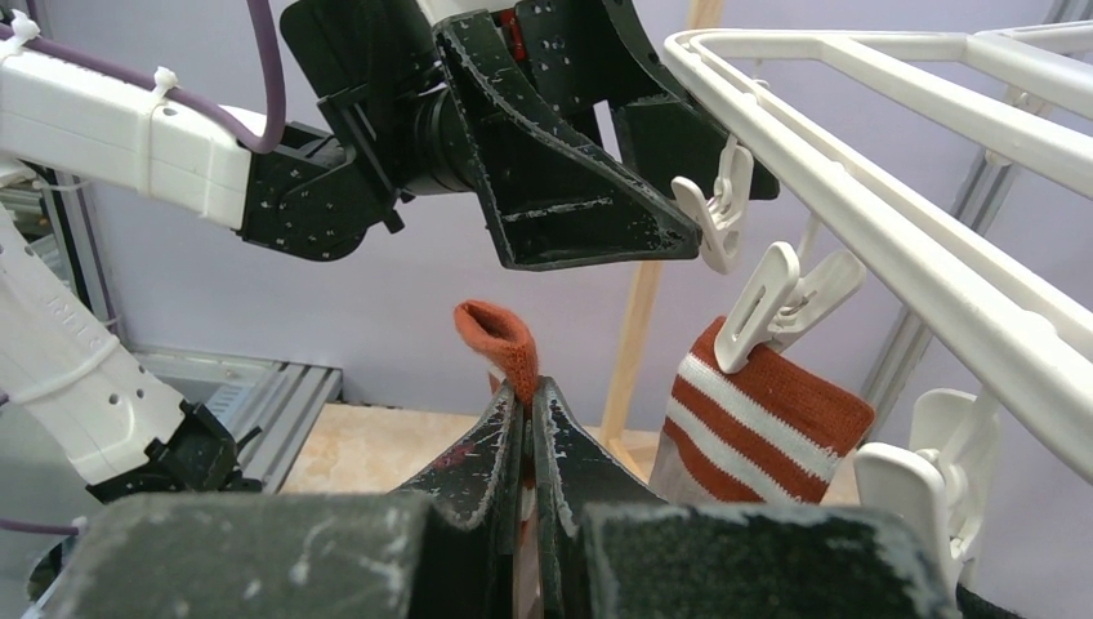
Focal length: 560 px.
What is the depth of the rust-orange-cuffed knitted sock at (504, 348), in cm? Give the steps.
Actual size: about 1.2 cm
Edges: (487, 359), (531, 333)
Size in pixels = sqrt((531 - 487)^2 + (359 - 333)^2) = 51 px
Depth = focal length * actual size / size in pixels = 560 * 1.2 / 51 = 13.2 cm
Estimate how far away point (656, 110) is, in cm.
23.8
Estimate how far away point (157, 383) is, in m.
0.41
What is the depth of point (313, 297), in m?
0.70
